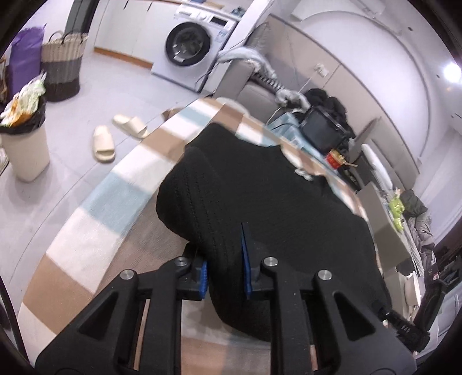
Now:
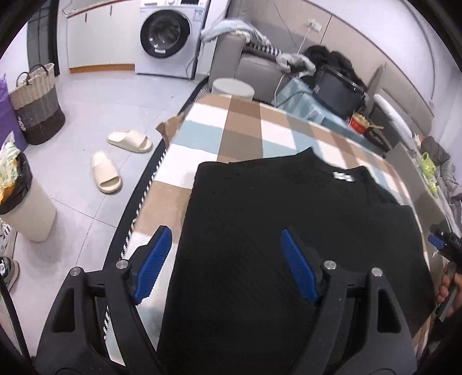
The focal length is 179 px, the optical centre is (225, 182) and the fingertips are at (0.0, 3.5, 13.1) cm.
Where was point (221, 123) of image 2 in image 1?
[210, 115]
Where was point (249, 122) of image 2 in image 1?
[231, 121]
